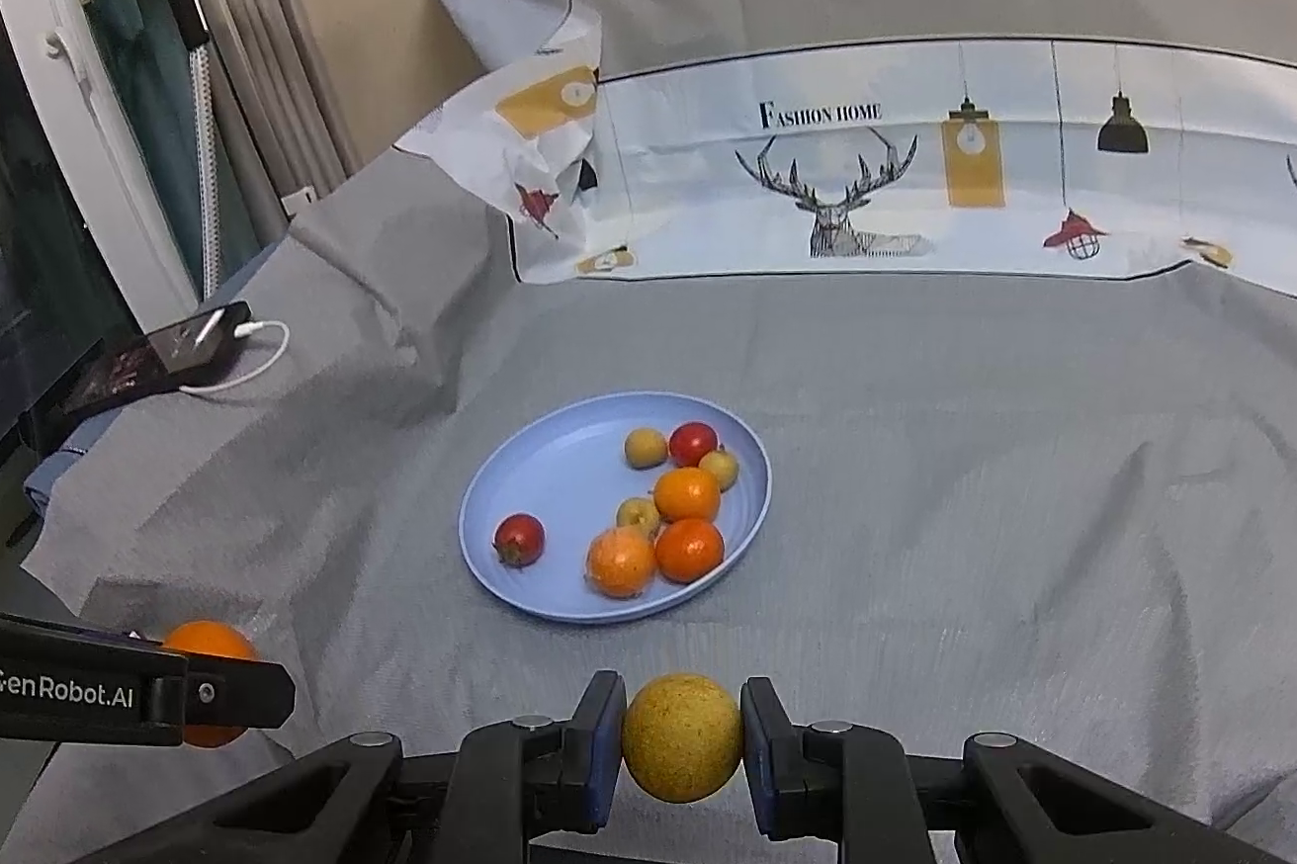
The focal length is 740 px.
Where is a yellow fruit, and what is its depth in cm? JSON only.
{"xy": [680, 737], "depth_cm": 11.8}
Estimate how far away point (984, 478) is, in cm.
44.4
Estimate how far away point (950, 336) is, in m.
0.556
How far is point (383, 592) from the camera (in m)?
0.465
